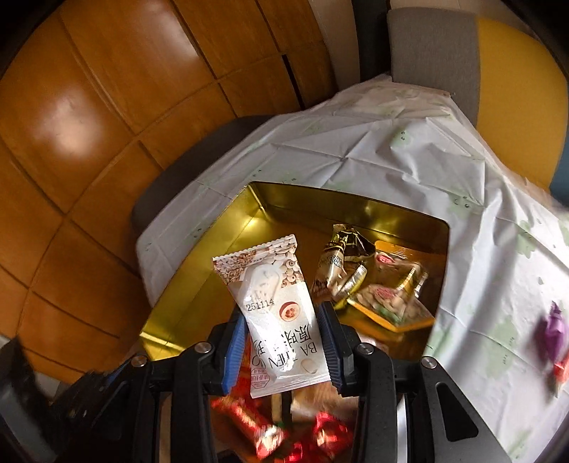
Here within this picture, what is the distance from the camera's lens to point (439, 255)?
7.00 inches

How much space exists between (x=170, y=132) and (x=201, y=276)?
0.657 metres

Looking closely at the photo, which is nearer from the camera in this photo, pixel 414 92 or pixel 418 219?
pixel 418 219

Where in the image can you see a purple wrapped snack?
(555, 329)

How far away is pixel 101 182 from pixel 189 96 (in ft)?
1.458

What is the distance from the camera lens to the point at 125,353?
874 mm

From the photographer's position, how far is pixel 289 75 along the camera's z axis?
836 millimetres

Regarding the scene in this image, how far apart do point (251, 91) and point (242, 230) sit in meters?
0.797

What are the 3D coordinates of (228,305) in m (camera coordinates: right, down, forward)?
(-0.068, 0.071, 0.264)

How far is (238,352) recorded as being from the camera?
0.286 ft

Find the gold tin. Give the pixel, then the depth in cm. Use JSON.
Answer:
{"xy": [356, 208], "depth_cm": 23.8}

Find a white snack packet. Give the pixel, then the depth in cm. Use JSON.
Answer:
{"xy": [273, 303], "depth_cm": 10.8}

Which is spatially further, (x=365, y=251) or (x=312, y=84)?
(x=312, y=84)

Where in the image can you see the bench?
(435,53)

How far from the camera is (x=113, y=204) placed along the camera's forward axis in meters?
0.608

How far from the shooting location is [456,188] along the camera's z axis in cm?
23.2

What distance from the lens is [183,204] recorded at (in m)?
0.449

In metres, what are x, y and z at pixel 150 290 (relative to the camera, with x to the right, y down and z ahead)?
(-0.243, 0.075, 0.344)

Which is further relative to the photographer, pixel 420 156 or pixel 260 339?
pixel 420 156

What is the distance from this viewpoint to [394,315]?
15.4cm

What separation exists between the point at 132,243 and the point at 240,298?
84.9cm
